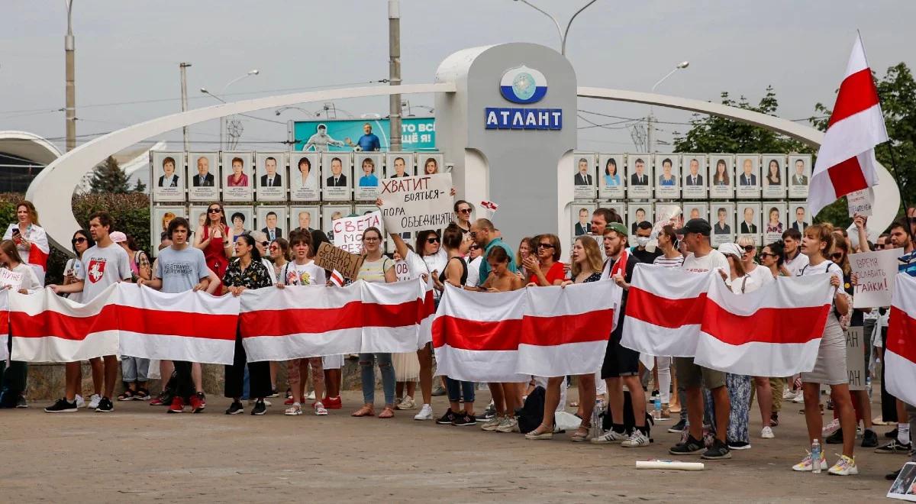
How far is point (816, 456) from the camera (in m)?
9.883
